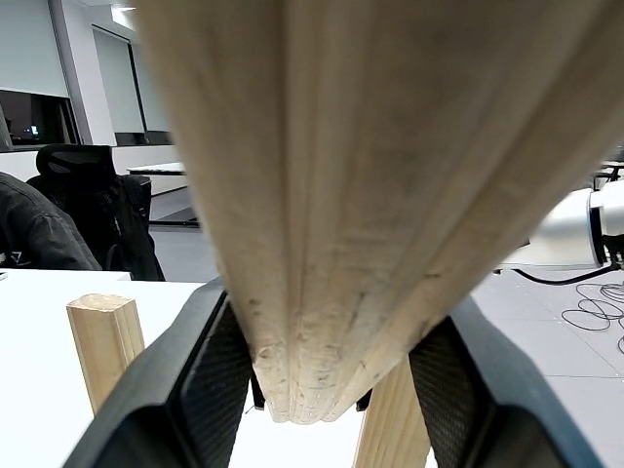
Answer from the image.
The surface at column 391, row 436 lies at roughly 162 millimetres from the camera.
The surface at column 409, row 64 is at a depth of 32 millimetres.
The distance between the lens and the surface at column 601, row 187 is 264 millimetres.
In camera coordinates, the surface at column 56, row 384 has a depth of 418 millimetres.
